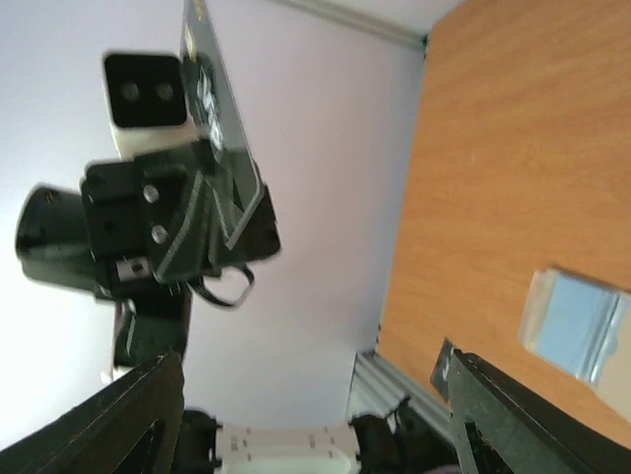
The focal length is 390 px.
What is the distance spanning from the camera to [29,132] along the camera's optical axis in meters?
0.666

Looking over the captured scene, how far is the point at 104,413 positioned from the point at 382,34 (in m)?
0.928

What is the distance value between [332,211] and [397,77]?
339 mm

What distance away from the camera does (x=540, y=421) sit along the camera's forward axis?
6.0cm

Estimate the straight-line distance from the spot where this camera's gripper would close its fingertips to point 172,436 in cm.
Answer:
3.7

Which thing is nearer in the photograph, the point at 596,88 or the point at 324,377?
the point at 596,88

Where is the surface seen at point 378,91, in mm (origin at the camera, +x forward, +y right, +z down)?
(860, 146, -317)

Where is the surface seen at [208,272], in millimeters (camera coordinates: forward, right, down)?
(202, -54, 20)

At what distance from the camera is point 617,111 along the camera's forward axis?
413 millimetres

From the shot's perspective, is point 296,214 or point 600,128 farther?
point 296,214

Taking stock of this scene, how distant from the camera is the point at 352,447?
52.6 cm

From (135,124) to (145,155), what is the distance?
0.123 feet

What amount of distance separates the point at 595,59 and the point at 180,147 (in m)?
0.504

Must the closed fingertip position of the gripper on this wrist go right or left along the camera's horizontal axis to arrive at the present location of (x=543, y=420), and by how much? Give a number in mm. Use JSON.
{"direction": "right", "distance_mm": 36}

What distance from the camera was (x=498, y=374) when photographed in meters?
0.077

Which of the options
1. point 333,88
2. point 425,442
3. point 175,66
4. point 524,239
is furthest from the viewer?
point 333,88

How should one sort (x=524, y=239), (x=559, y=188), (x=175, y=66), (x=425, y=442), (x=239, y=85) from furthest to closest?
(x=239, y=85), (x=425, y=442), (x=524, y=239), (x=559, y=188), (x=175, y=66)

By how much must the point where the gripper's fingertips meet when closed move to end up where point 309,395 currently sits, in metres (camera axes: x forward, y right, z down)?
(0.778, -0.009, 0.330)

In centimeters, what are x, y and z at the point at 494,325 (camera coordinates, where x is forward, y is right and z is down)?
(53.1, 25.0, 12.5)

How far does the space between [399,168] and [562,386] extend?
56.9cm

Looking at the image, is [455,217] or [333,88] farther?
[333,88]

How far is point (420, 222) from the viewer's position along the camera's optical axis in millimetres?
744

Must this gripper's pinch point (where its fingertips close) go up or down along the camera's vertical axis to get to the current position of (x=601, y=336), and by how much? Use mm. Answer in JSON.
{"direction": "down", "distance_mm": 68}

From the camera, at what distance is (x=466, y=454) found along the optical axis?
85 mm

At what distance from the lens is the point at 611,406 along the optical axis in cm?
36.8

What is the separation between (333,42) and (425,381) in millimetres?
692

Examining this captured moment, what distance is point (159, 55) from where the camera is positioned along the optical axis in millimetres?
216
